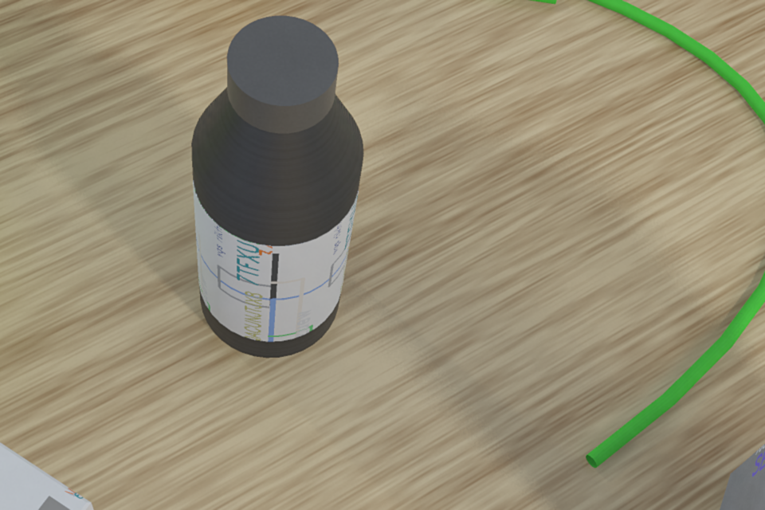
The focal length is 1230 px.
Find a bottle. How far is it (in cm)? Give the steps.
Position in the image: (275, 190)
Endpoints: (194, 190), (358, 182)
Size in pixels = √((358 − 194)² + (190 − 182)²) = 164 px
Real size ≈ 4.9 cm
Distance = focal length × real size / size in pixels = 1230 × 4.9 / 164 = 36.8 cm
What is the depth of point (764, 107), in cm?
51.2
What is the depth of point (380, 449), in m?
0.43
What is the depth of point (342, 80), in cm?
50.3
